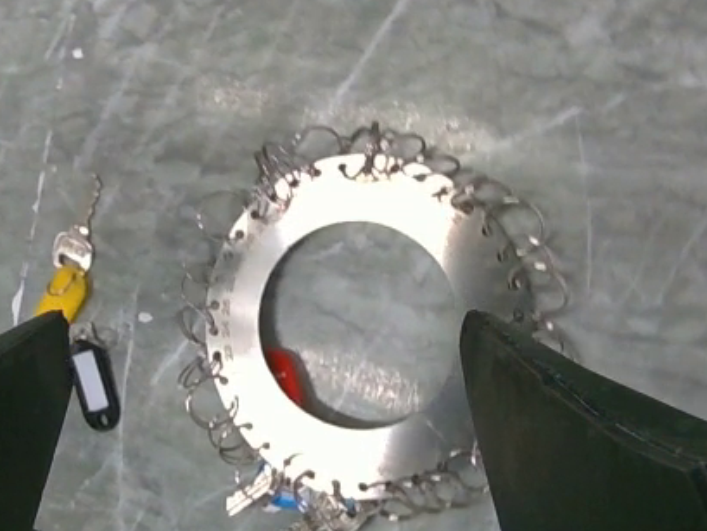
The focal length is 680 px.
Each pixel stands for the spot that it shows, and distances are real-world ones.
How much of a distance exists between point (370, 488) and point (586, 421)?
0.688 ft

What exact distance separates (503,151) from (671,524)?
0.686ft

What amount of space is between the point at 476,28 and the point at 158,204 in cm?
16.6

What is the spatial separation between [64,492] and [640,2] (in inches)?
13.70

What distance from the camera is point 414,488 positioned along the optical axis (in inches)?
11.11

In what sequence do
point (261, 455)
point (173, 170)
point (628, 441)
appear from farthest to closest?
point (173, 170) > point (261, 455) > point (628, 441)

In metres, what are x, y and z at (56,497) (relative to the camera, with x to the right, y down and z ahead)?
(-0.159, 0.124, 0.352)

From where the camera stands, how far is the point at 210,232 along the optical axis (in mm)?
314

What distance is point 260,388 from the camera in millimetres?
297

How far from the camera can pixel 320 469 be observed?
29.2 centimetres

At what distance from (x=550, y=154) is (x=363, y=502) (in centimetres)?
16.0

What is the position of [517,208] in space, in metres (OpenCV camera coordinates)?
(0.062, -0.022, 0.266)

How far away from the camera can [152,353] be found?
32.7 cm

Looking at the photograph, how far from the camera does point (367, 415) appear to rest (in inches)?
11.41

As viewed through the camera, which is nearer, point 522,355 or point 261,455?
point 522,355

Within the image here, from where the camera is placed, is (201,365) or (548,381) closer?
(548,381)

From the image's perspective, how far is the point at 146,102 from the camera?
0.325 metres

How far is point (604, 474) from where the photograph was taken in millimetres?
87

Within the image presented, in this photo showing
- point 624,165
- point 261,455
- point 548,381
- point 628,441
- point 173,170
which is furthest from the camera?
point 173,170

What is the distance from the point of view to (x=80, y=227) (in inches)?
13.43

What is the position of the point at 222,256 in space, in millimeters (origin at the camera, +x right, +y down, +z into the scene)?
(-61, -4, 310)

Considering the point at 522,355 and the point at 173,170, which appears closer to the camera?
the point at 522,355

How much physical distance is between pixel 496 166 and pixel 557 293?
0.053m
